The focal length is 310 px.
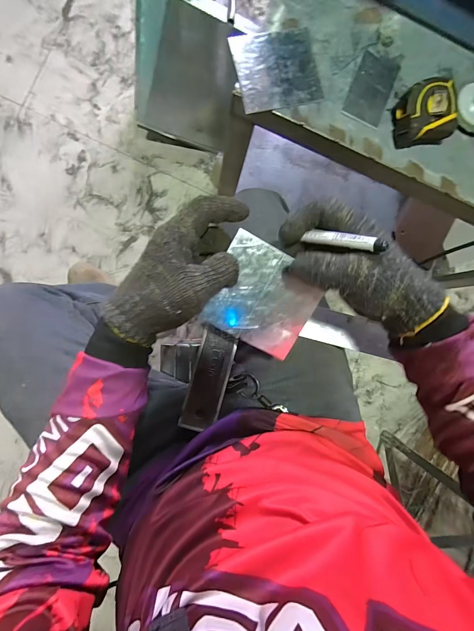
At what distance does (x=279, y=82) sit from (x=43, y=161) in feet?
2.444

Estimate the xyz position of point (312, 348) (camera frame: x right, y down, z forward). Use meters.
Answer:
(0.097, 0.043, 0.395)

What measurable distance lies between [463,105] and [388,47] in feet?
0.423

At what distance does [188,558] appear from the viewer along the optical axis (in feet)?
0.788

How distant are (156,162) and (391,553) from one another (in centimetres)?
98.5

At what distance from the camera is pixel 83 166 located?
2.856ft

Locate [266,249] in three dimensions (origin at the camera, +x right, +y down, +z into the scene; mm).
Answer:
(30, -66, 308)

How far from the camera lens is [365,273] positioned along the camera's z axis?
250 mm

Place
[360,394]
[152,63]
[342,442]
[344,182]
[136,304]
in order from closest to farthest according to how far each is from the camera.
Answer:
[136,304], [342,442], [152,63], [344,182], [360,394]

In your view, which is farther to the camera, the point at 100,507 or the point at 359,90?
the point at 359,90

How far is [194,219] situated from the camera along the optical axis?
27.2 centimetres

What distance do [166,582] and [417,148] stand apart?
569mm

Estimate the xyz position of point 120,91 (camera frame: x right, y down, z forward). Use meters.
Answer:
(-0.332, -0.639, 0.882)

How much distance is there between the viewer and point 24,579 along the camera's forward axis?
0.223 m

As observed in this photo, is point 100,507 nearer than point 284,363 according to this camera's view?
Yes

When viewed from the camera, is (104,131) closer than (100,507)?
No

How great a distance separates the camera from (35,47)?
2.786 ft

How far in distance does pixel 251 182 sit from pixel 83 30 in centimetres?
64.8

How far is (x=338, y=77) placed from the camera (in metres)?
0.414

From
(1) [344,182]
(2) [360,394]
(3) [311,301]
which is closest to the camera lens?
(3) [311,301]

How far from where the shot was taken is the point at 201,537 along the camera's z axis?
0.247m

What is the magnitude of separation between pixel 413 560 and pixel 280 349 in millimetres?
193

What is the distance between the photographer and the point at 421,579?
0.182 m
